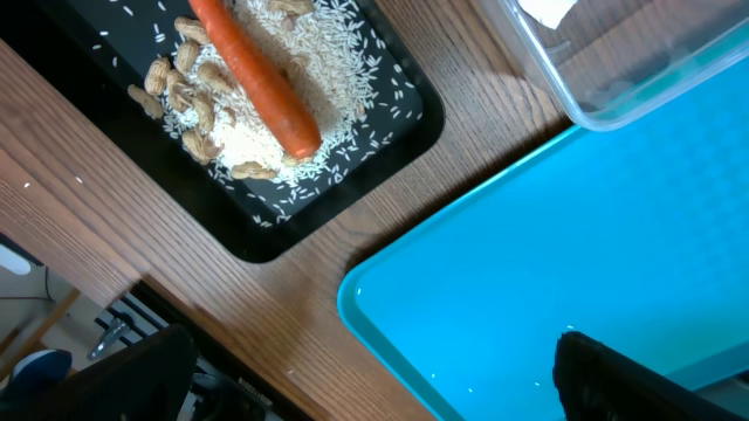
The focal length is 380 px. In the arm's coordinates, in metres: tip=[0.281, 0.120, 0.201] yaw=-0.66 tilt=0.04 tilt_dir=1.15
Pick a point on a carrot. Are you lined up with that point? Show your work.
Carrot: pixel (289, 122)
Spot straight below the gripper: (378, 145)
Gap right in the image ~ -0.057 m
Gap up in the image ~ 0.023 m
Image right, in the arm's axes = (cos(yaw), sin(yaw)) = (cos(-0.66), sin(-0.66)) = (0.790, -0.613)
Image up, in the arm's axes = (-sin(yaw), cos(yaw)) = (0.613, 0.790)
Move = gap right * image right + gap up * image up = -0.057 * (0.790, -0.613) + 0.023 * (0.613, 0.790) = (-0.031, 0.053) m
Target = tip + move = (0.281, 0.120) + (-0.031, 0.053) = (0.250, 0.173) m
Length of the move = sqrt((-0.031)**2 + 0.053**2) = 0.061 m
Lined up (within 0.02 m)? 0.061 >= 0.02, so no
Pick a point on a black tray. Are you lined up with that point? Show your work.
Black tray: pixel (48, 30)
Spot straight below the gripper: (378, 145)
Gap right in the image ~ -0.218 m
Gap up in the image ~ 0.075 m
Image right, in the arm's axes = (cos(yaw), sin(yaw)) = (cos(-0.66), sin(-0.66)) = (0.790, -0.613)
Image up, in the arm's axes = (-sin(yaw), cos(yaw)) = (0.613, 0.790)
Move = gap right * image right + gap up * image up = -0.218 * (0.790, -0.613) + 0.075 * (0.613, 0.790) = (-0.126, 0.193) m
Target = tip + move = (0.281, 0.120) + (-0.126, 0.193) = (0.155, 0.313) m
Length of the move = sqrt((-0.126)**2 + 0.193**2) = 0.230 m
Lined up (within 0.02 m)? 0.230 >= 0.02, so no
